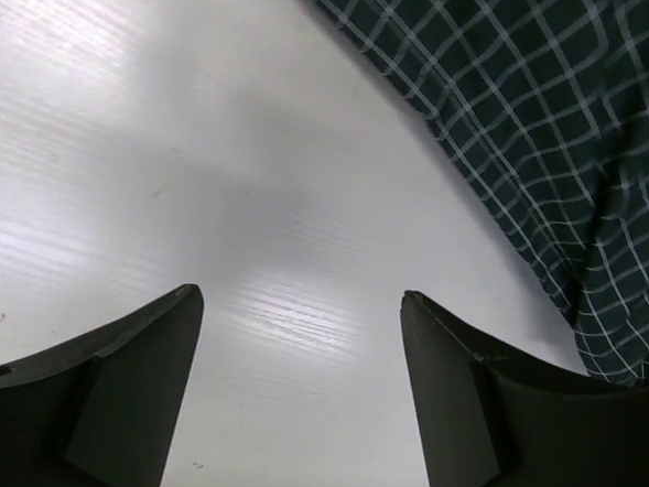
The spot at pixel 225,343 — depth? Round it.
11in
Give me the direct distance from the spot at pixel 20,41 to the pillowcase at 537,123. Round it.
10in
Work out how far the pillowcase at 537,123 is from the camera's viewpoint. Round it.
9in
What's the depth of the spot at pixel 258,325 in this frame? Round it.
11in
How far from the camera would you say the spot at pixel 571,183 is? Round it.
9in
i need the depth for the spot at pixel 514,42
Round it.
8in
At what distance from the camera does the spot at pixel 245,150 appear? Round it.
10in
camera to the spot at pixel 20,41 distance pls
Round it.
8in
